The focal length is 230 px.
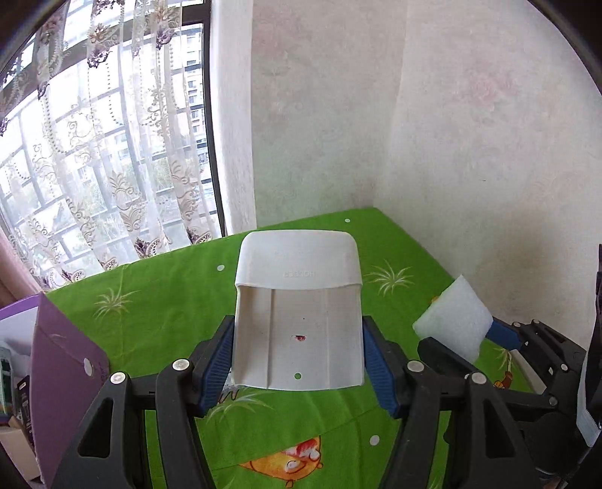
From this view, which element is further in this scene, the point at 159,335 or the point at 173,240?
the point at 173,240

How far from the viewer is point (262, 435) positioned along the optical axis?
156 mm

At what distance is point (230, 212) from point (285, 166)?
1.332ft

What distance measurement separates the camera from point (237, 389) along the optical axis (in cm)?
18.6

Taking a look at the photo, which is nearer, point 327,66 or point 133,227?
point 327,66

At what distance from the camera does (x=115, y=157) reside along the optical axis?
0.424m

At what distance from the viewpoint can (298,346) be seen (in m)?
0.104

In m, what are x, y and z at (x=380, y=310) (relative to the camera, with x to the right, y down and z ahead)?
(0.097, 0.059, 0.257)

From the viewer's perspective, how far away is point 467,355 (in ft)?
0.372

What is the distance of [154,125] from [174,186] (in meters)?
0.186

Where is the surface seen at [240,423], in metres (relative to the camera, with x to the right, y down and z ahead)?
(-0.050, 0.142, 0.162)

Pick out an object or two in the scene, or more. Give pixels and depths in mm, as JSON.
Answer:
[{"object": "white plastic holder", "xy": [299, 312], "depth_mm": 110}]

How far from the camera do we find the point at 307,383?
97 millimetres

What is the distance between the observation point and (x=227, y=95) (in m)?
0.342

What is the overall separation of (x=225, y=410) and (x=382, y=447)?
14.5 cm

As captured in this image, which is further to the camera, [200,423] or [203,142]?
[203,142]

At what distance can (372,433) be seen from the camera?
15.8 centimetres

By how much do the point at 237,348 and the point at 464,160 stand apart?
33.3cm
